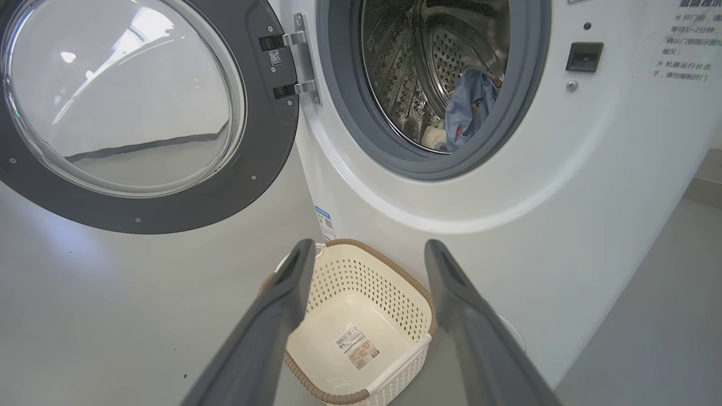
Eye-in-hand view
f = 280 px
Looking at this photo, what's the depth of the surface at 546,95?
0.237 m.

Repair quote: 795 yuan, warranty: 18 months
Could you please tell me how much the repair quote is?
795 yuan

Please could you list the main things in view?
Washing machine, open door, laundry, basket, gripper fingers

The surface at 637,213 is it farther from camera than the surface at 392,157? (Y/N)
N.

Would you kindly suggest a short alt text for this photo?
A gripper in front of an open washing machine with laundry inside.

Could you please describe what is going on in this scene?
A white front-loading washing machine stands with its round door open, and some blue and pale fabric can be seen inside the metal drum. A cream basket with a brown rim sits on the grey floor below. Two grey gripper fingers reach in from the bottom of the view.

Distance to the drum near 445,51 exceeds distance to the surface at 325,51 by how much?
0.144 m.

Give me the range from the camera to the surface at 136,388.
0.488 m.

